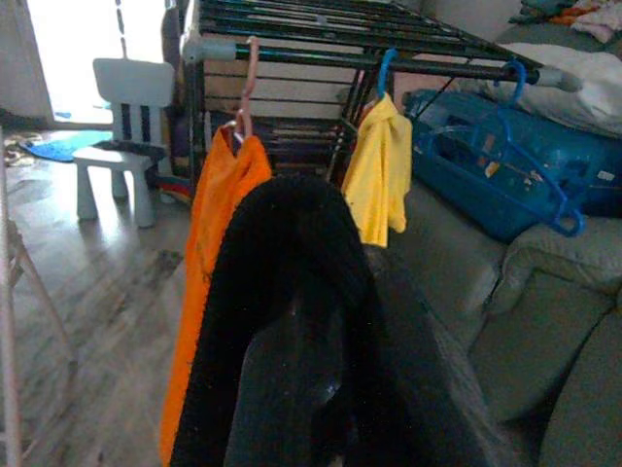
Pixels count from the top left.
- closer one (the surface at <281, 186>, the surface at <456, 111>): The surface at <281, 186>.
- the surface at <90, 350> distance from the surface at <585, 338>: 109.4 centimeters.
- the surface at <114, 285> / the surface at <281, 186> distance: 131.3 centimeters.
- distance camera to the surface at <114, 285>: 122.4 centimeters.
